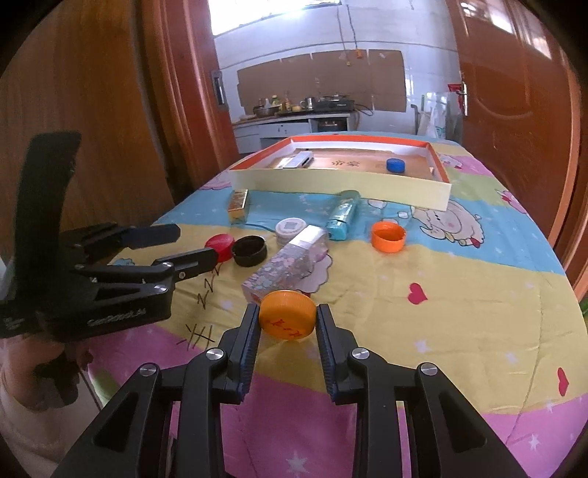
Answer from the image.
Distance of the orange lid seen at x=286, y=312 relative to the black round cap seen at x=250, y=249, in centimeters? The distance is about 9.9 cm.
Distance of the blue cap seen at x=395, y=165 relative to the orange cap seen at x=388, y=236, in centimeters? The distance is about 17.6 cm.
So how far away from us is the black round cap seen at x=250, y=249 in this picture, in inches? Its depth is about 7.6 in.
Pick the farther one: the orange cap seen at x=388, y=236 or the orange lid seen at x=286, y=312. The orange cap is further away.
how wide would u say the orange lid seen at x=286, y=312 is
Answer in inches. Around 1.1 in across.
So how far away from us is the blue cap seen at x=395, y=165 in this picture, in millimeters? 293 mm, roughly.
